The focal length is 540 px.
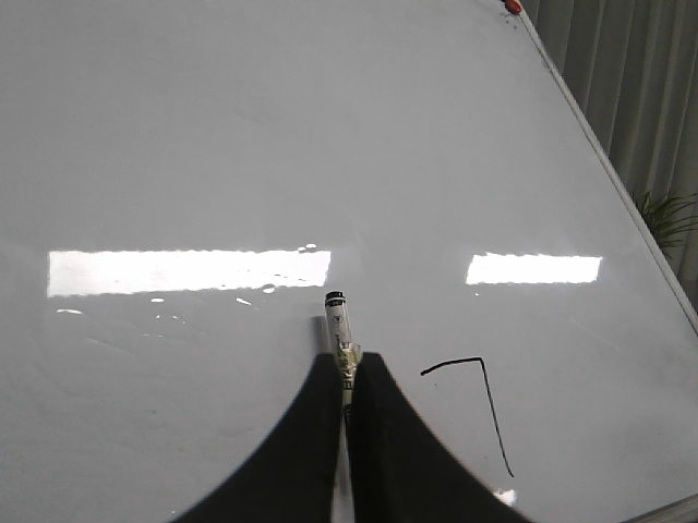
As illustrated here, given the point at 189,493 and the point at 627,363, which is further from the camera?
the point at 627,363

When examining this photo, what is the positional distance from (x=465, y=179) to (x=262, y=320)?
0.925 feet

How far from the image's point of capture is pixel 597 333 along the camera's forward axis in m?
0.53

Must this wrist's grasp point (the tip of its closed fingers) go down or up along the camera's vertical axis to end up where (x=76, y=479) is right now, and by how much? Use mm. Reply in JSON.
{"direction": "down", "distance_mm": 88}

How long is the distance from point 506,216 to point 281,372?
30.8 centimetres

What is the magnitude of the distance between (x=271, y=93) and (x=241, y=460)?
301mm

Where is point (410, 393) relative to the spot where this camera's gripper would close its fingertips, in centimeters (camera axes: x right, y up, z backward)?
(4.5, -8.0, -27.7)

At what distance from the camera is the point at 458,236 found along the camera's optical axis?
0.50 meters

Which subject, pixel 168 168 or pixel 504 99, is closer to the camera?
pixel 168 168

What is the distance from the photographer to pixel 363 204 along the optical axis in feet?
1.52

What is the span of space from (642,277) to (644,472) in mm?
235

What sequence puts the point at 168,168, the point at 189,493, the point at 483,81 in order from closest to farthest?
1. the point at 189,493
2. the point at 168,168
3. the point at 483,81

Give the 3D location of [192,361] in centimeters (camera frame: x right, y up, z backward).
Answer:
(-9.6, -7.4, -32.9)

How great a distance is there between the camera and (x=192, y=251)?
0.36 metres

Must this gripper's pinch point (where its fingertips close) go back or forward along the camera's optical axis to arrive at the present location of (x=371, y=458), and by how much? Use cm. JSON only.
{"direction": "back", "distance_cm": 3.4}

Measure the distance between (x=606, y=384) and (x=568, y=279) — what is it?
0.11 metres

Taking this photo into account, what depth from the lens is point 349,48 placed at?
0.56 meters

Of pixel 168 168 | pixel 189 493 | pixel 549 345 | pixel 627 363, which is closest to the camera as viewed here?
pixel 189 493

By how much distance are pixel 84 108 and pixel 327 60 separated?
0.785ft

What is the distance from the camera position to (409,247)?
46.5 cm

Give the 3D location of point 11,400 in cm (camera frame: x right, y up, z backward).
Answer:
(-17.2, -8.2, -27.6)

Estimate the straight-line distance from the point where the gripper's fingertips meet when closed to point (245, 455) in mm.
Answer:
230

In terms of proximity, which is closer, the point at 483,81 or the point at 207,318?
the point at 207,318

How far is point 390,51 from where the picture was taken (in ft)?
1.94

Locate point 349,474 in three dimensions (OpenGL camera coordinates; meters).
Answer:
(0.000, -0.047, -0.109)

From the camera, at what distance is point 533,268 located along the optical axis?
53.3 cm

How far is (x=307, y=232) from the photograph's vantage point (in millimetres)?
419
